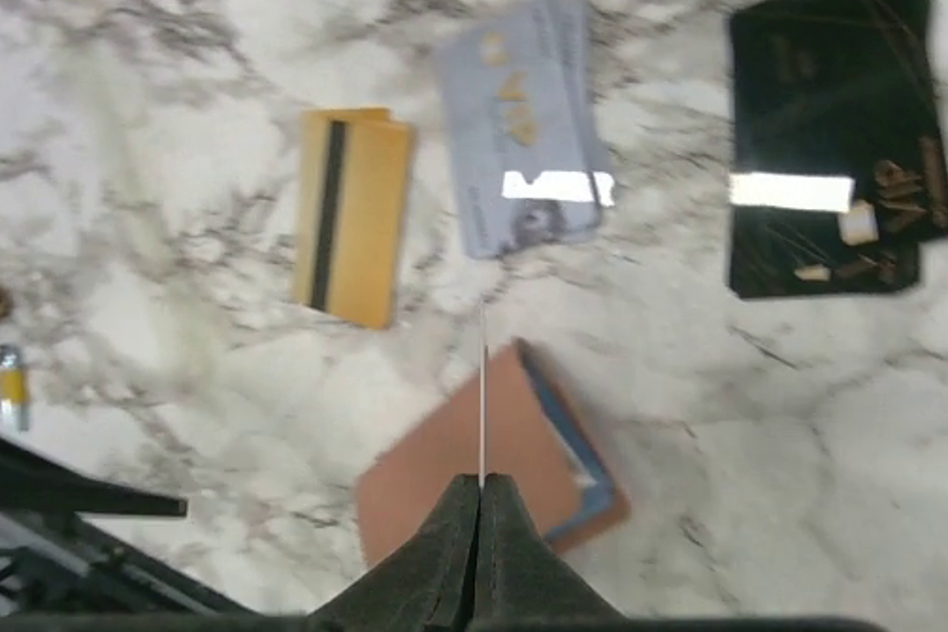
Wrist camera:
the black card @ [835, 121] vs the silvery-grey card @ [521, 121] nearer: the black card
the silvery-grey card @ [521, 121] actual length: 3.4 in
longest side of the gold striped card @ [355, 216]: 3.6 in
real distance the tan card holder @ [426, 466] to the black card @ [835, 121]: 7.3 in
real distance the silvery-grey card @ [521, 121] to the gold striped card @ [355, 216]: 3.6 in
